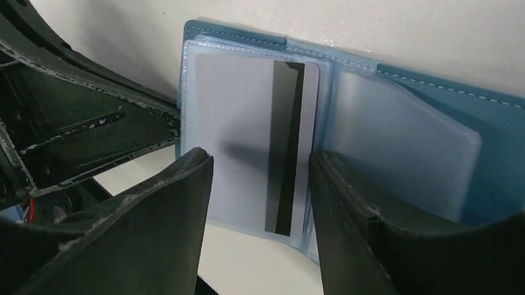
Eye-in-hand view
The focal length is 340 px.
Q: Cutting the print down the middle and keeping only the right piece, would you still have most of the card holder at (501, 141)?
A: Yes.
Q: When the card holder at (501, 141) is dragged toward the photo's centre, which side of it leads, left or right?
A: Left.
